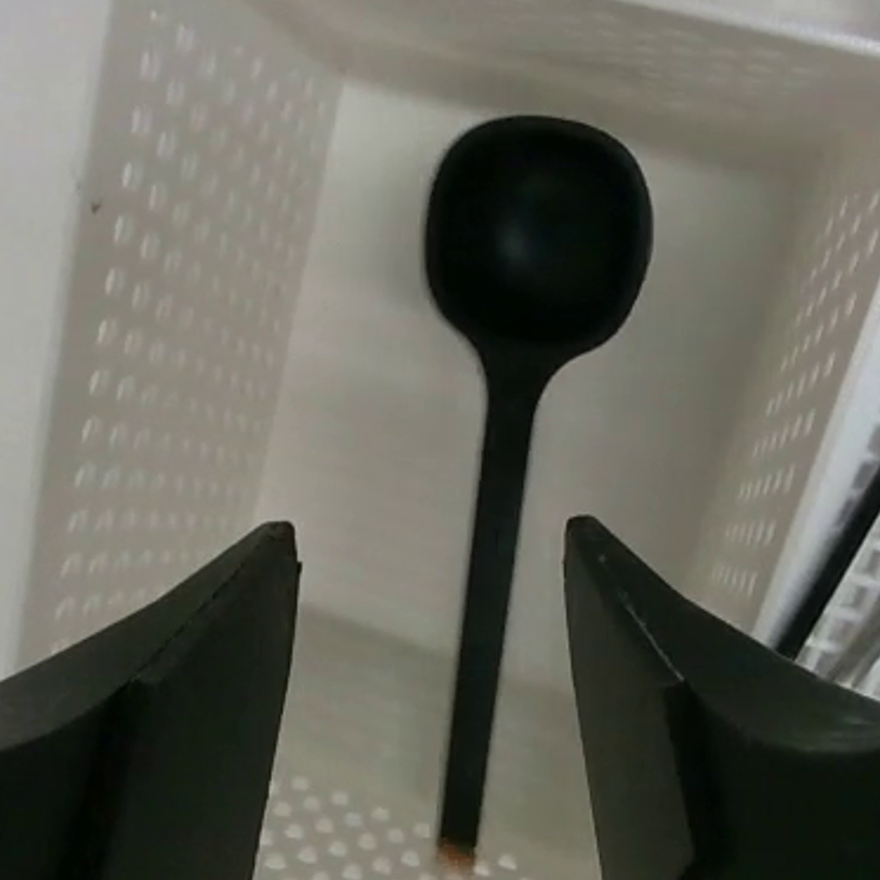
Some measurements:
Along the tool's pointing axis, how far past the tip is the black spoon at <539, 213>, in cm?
7.4 cm
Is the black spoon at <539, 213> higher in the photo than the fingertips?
yes
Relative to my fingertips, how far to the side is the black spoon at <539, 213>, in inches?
right: 0.8 in
